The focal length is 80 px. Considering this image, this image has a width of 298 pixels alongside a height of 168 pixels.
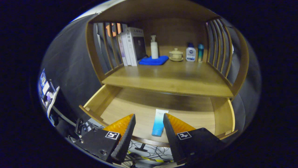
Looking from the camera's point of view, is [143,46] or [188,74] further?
[143,46]

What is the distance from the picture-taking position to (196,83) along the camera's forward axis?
204 millimetres

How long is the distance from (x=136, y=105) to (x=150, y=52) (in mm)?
402

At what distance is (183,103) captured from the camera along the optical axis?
11.39 inches

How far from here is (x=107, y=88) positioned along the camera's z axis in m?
0.31

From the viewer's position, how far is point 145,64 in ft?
1.31

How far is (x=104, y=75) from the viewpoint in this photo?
30.9cm

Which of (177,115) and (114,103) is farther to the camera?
(114,103)

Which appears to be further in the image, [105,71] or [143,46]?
[105,71]

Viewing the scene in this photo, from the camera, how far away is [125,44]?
331 mm

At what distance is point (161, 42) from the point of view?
404 millimetres

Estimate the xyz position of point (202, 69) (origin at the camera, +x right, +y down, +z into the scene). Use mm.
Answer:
(248, -84, 286)

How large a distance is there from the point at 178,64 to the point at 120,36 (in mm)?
373

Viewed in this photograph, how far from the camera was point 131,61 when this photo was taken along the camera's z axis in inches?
15.78

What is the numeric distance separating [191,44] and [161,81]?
348 mm

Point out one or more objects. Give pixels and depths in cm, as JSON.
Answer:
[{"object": "tube", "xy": [159, 122], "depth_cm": 20.7}, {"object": "drawer", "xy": [130, 107], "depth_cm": 30.8}, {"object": "cup", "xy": [175, 55], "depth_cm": 37.3}, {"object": "worktop", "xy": [167, 79], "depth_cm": 24.3}]

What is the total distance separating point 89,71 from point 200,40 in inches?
52.40

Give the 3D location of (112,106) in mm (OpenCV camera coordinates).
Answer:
(-183, 118, 312)
